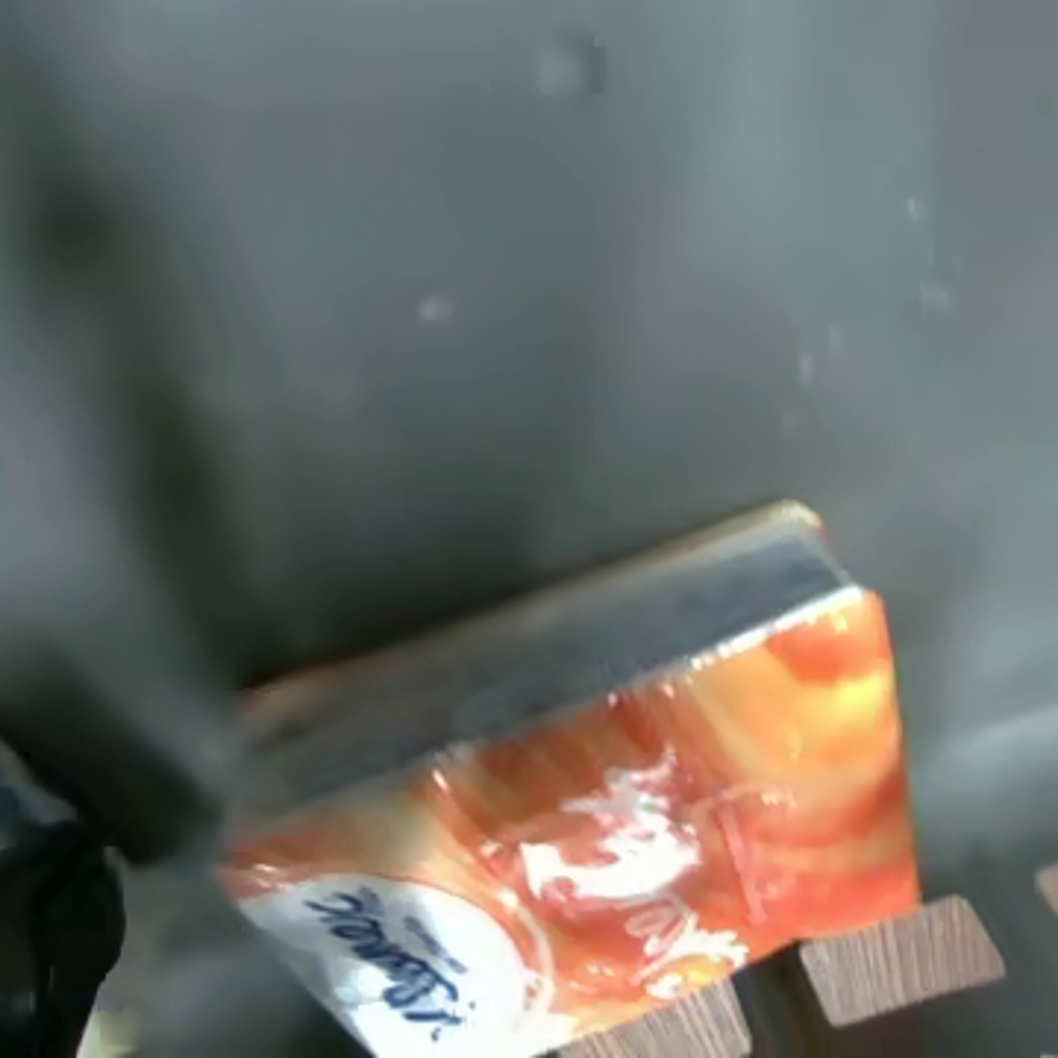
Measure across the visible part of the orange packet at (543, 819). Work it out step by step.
Real size ≈ 7.4 cm
Endpoints: (254, 923), (895, 693)
Apparent size = √((895 - 254)² + (923 - 693)²) = 681 px
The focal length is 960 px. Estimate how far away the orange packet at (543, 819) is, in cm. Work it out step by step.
Depth = focal length · real size / apparent size = 960 · 7.4 / 681 = 10.4 cm
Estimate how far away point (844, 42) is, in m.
0.094
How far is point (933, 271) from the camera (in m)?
0.107
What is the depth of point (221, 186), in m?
0.090
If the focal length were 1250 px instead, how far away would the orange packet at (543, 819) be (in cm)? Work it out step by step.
Depth = focal length · real size / apparent size = 1250 · 7.4 / 681 = 13.6 cm
